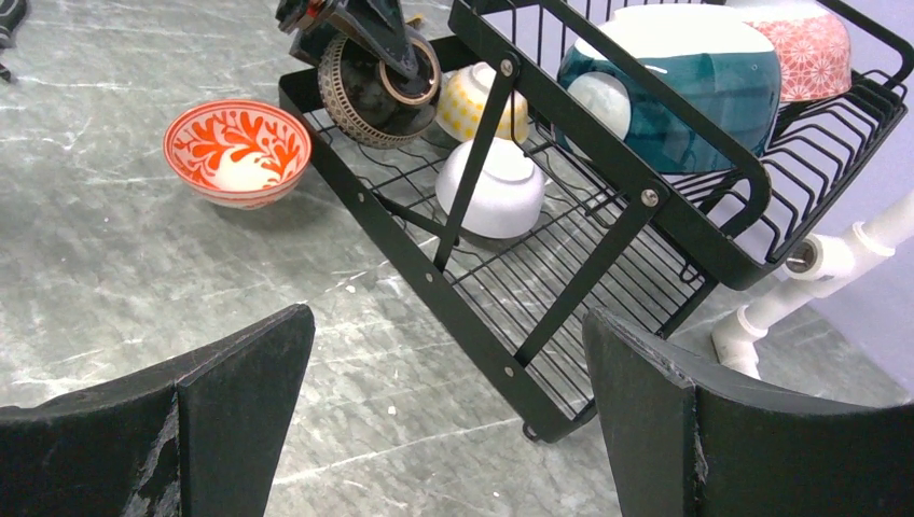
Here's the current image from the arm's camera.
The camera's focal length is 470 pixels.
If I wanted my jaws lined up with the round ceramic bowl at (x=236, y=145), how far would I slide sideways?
211 millimeters to the left or so.
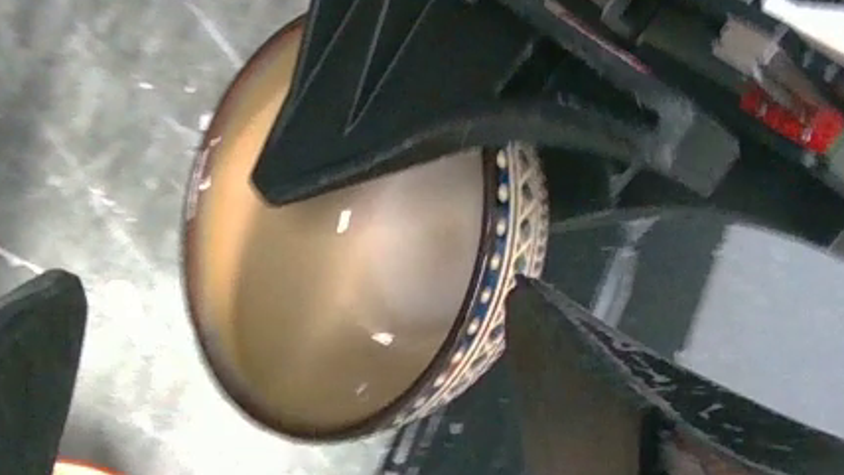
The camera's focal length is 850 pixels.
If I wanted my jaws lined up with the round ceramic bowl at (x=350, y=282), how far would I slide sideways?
11 millimeters to the right or so.
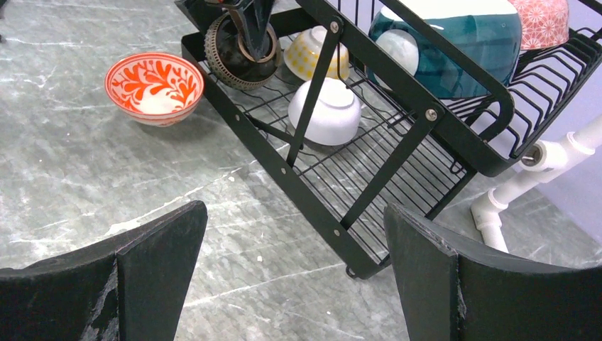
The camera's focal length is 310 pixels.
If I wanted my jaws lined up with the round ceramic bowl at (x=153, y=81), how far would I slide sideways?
211 millimeters to the left or so.
